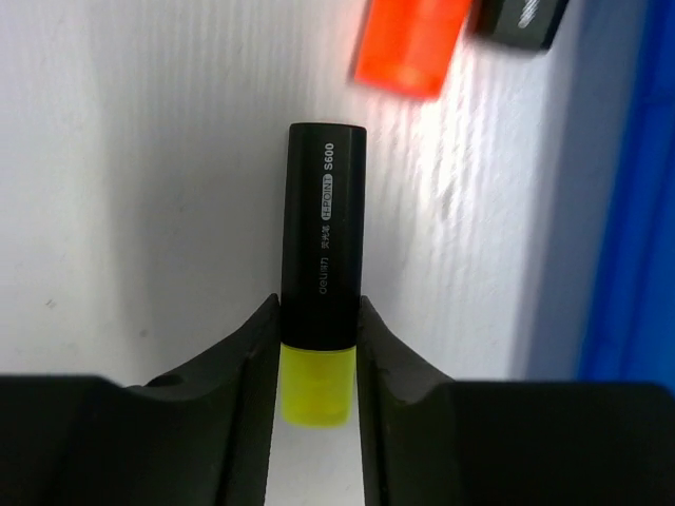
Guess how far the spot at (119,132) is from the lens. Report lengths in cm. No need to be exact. 13 cm
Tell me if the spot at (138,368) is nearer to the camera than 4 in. no
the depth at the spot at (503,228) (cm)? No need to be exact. 14 cm
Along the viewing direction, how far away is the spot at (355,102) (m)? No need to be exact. 0.13 m
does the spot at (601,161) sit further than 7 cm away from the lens yes
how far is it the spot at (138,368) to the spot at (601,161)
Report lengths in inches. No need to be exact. 7 in
